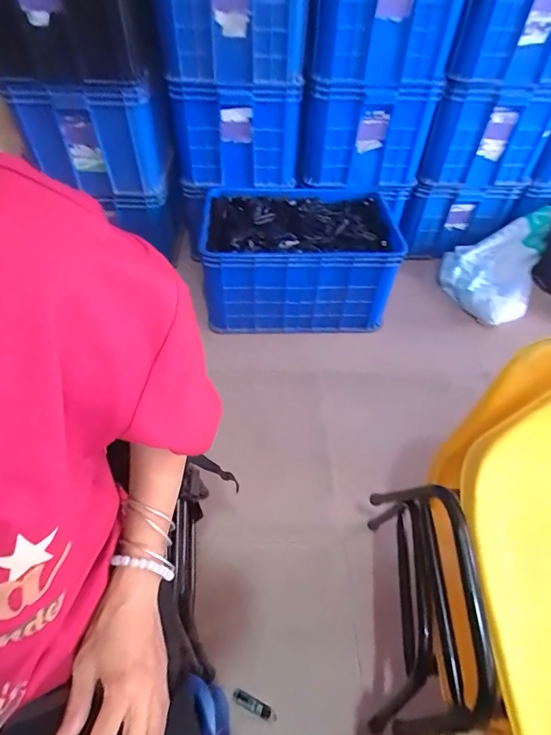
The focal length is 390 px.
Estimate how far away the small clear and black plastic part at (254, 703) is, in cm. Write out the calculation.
Edge pixels: (233, 692), (276, 719)
True size ≈ 9.1 cm
Size in pixels = sqrt((276 - 233)^2 + (719 - 692)^2) = 51 px
Depth = focal length * true size / size in pixels = 390 * 9.1 / 51 = 69.6 cm
